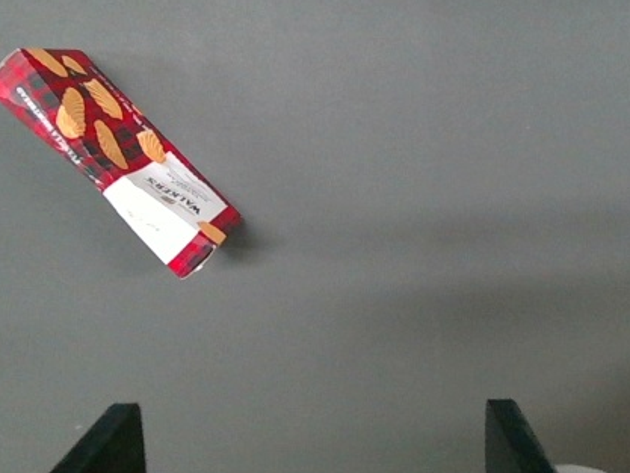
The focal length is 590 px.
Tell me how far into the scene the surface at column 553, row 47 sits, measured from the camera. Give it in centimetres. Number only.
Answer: 51.1
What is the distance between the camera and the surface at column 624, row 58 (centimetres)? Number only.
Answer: 50.9
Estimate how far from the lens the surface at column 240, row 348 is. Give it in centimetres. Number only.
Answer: 60.8
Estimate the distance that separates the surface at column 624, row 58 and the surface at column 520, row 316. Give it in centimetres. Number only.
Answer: 26.3
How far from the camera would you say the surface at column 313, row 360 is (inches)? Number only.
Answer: 23.8
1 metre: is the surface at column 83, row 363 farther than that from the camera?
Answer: No
